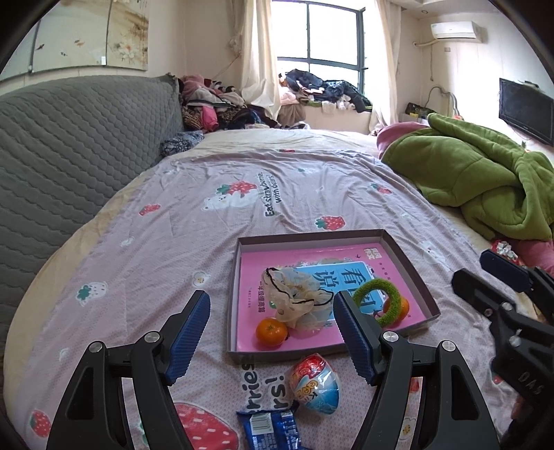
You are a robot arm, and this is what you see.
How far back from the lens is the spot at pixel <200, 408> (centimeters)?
Approximately 17.5 cm

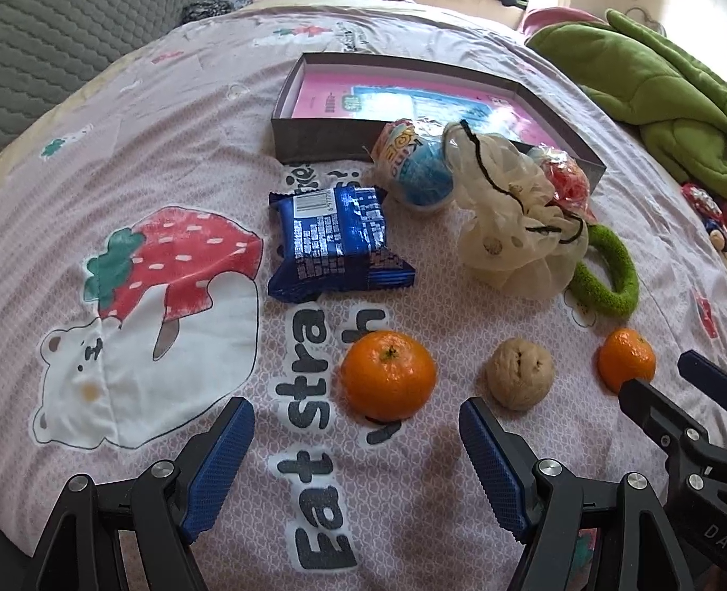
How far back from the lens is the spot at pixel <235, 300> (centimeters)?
Approximately 15.2 cm

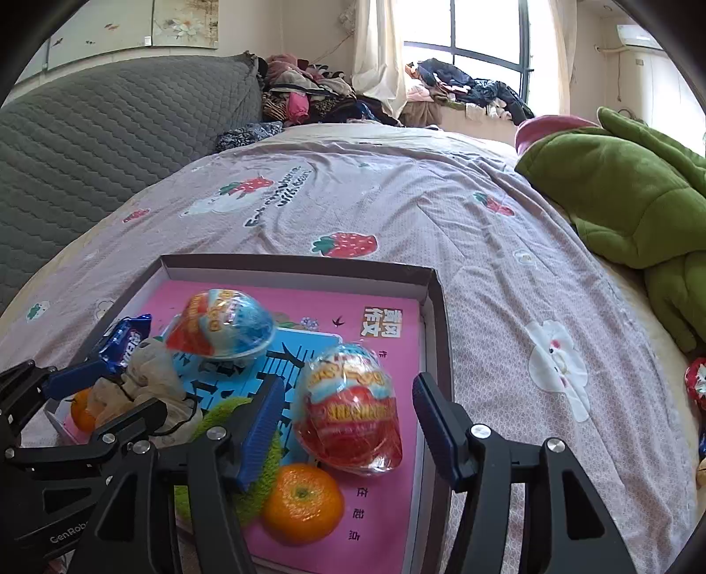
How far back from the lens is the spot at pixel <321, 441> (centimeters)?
Approximately 11.0 cm

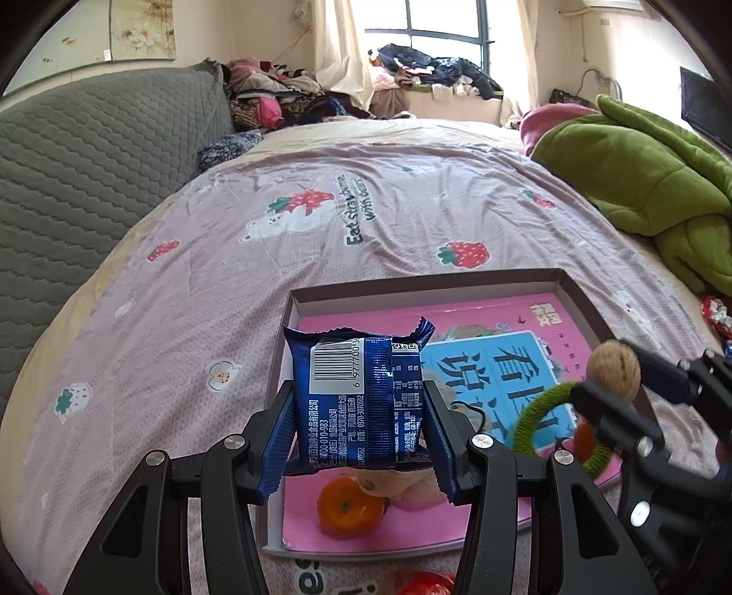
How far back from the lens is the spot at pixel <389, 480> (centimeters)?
Approximately 13.7 cm

